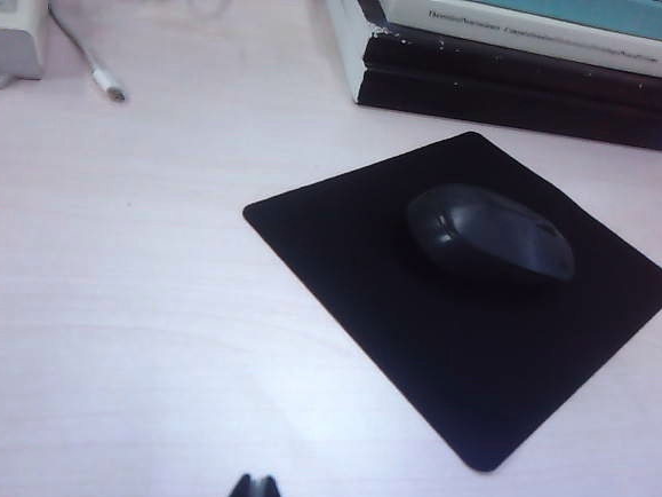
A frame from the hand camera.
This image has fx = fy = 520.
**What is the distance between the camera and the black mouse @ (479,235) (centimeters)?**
26.4

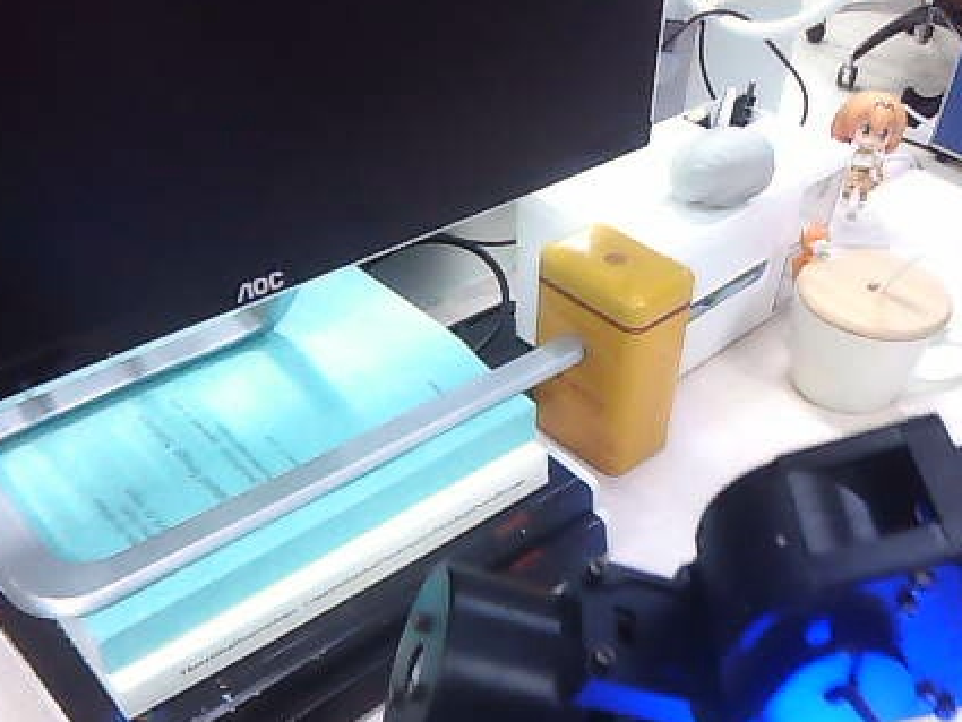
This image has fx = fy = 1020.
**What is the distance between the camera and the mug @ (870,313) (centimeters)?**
68.2

